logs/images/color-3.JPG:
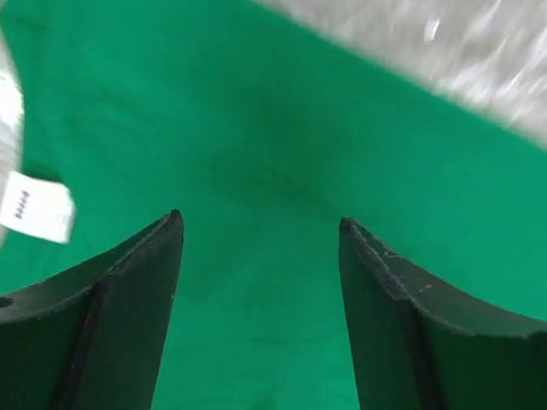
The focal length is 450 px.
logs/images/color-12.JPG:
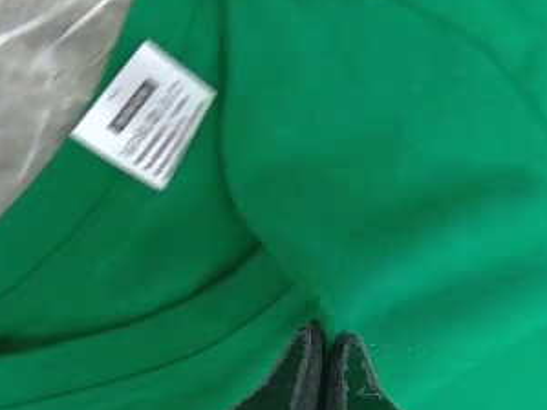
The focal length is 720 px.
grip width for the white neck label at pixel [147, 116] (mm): 27
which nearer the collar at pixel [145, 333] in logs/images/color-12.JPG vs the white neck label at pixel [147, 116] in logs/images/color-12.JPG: white neck label
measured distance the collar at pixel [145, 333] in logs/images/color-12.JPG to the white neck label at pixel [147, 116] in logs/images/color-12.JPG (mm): 67
